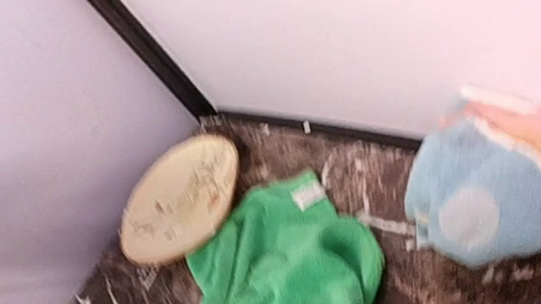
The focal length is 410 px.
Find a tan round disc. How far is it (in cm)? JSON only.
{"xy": [178, 205], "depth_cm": 54.0}
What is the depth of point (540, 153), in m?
0.24
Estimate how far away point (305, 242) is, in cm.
36.0
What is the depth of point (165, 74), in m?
0.63
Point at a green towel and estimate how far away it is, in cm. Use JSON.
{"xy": [287, 268], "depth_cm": 35.4}
